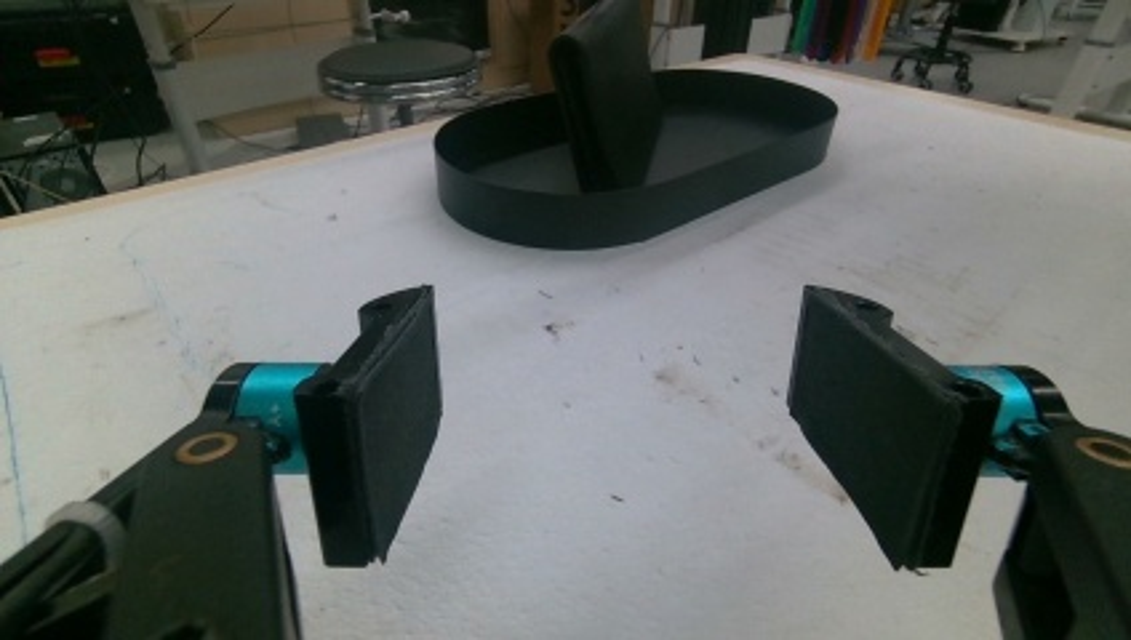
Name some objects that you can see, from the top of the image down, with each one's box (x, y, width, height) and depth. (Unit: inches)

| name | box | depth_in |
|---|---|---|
| office chair | [891, 0, 83, 93] | 119.9 |
| round stool | [317, 40, 163, 91] | 40.8 |
| black oval tray | [435, 69, 403, 179] | 14.4 |

